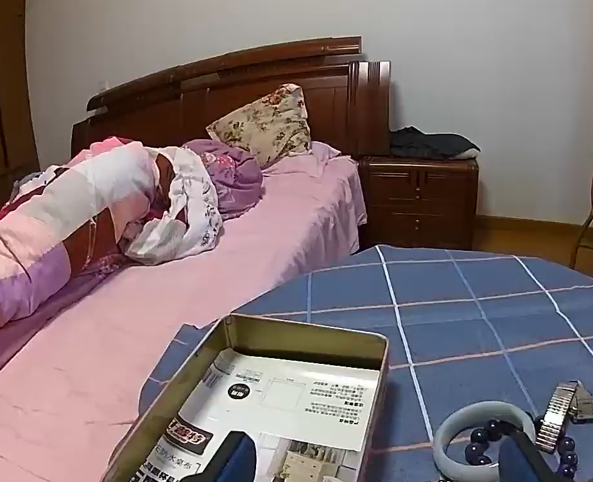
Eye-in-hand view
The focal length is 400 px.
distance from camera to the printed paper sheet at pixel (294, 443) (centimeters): 26.0
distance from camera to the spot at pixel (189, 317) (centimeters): 73.0
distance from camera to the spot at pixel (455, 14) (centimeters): 169.3
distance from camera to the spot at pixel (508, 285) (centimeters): 41.3
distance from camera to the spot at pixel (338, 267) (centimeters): 48.9
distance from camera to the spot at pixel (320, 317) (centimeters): 40.1
